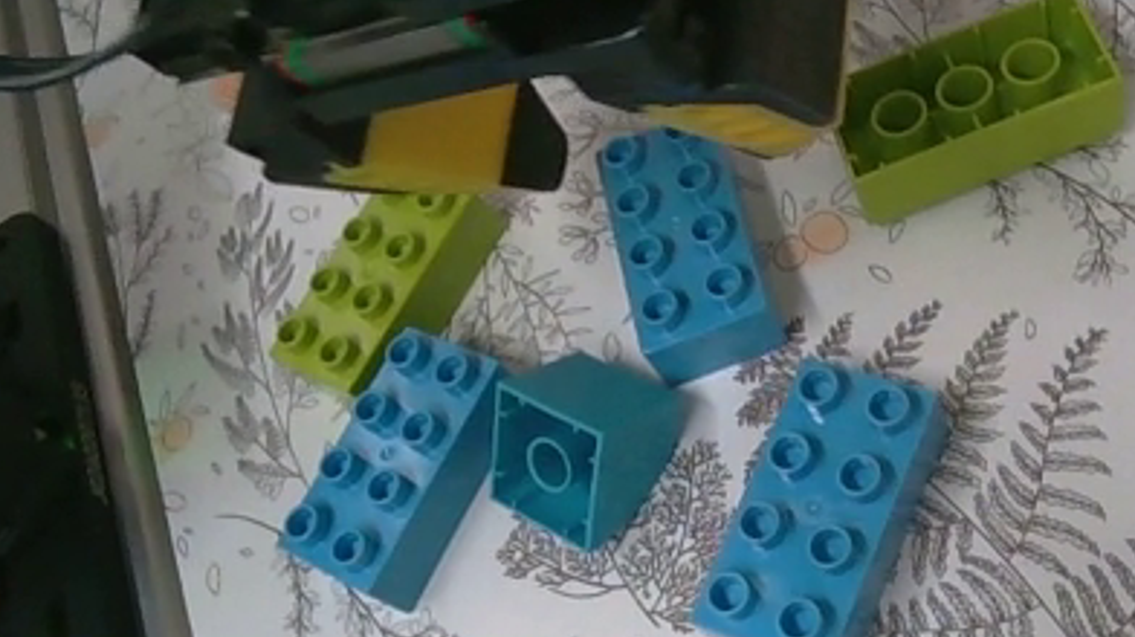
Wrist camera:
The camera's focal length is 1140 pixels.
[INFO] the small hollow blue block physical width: 0.041 m
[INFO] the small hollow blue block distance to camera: 0.258 m
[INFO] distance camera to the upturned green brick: 0.269 m
